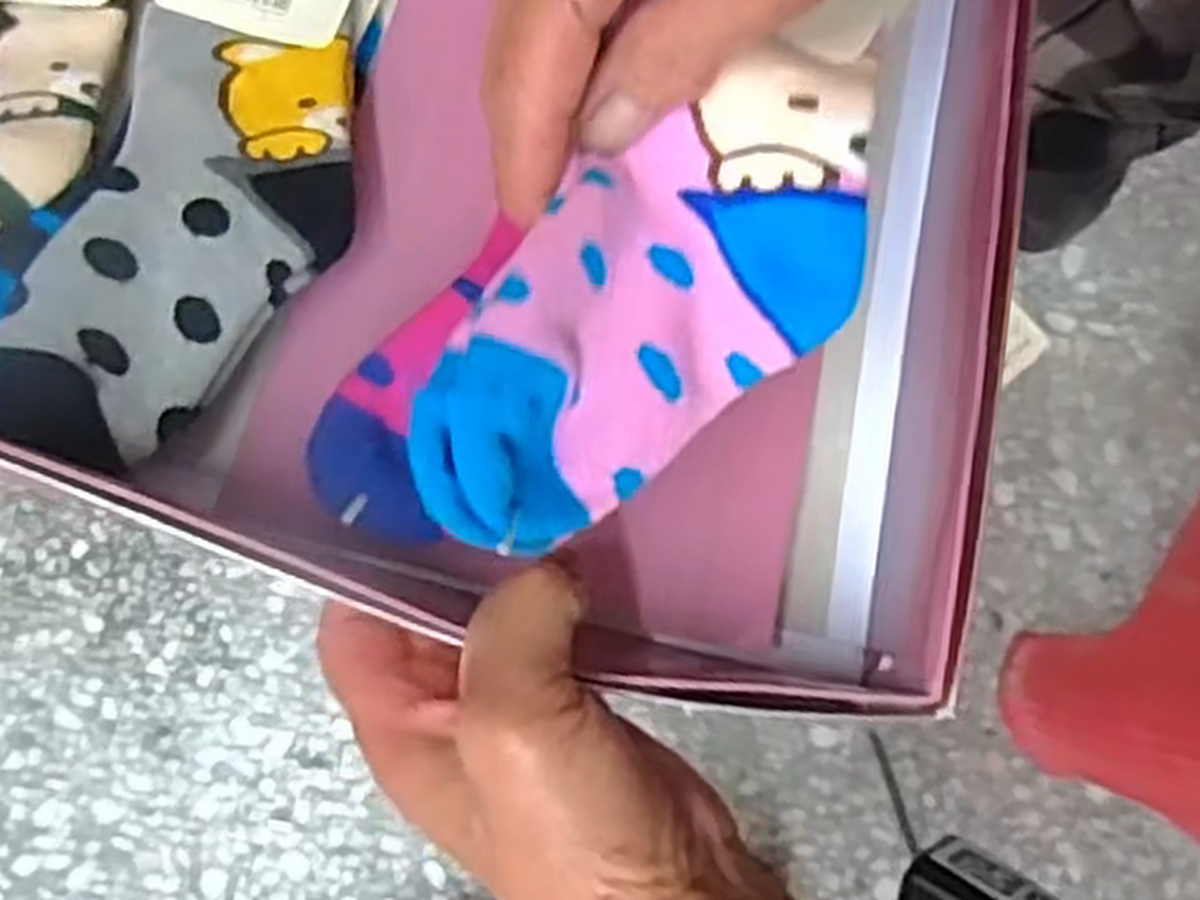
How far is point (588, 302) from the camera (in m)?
0.259
